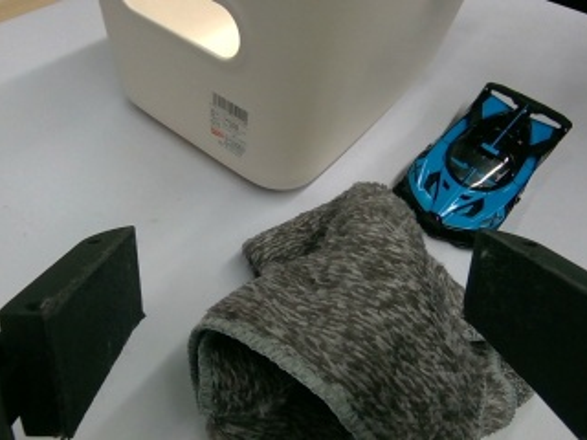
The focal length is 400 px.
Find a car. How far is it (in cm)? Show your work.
Location: (461, 186)
Opposite edges: (442, 136), (521, 193)
Size in pixels = sqrt((521 - 442)^2 + (193 - 136)^2) = 97 px
True size ≈ 6.3 cm
Depth = focal length * true size / size in pixels = 400 * 6.3 / 97 = 26.0 cm
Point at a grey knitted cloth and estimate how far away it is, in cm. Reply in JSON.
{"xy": [340, 352], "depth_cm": 11.9}
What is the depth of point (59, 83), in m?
0.305
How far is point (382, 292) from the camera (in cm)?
13.5
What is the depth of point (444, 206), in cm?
24.9
